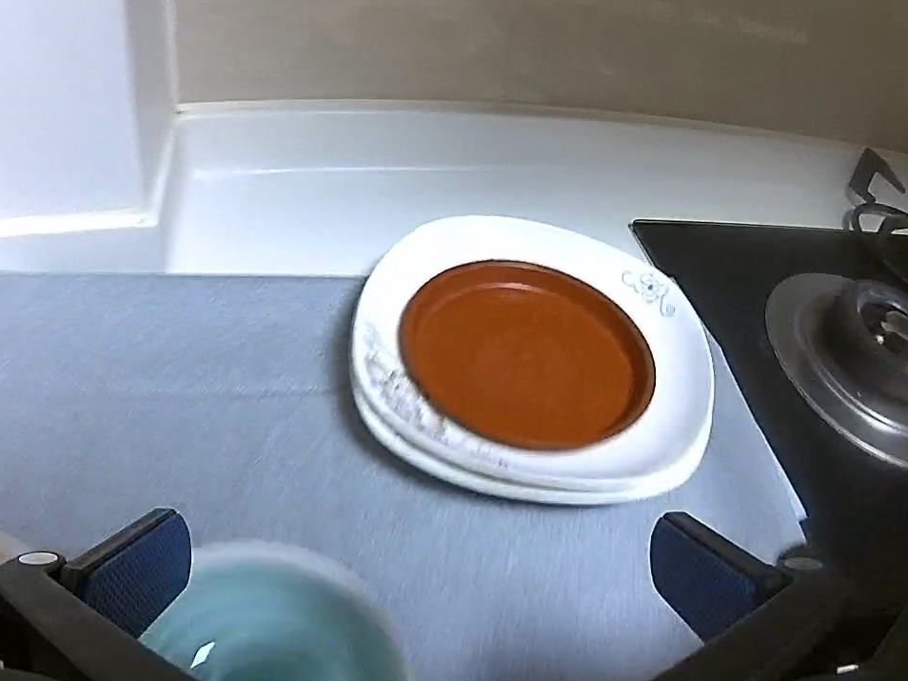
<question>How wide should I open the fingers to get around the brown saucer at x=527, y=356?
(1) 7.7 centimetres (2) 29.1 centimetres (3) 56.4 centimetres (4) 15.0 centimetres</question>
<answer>4</answer>
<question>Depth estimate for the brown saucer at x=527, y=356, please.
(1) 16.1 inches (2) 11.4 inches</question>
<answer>1</answer>
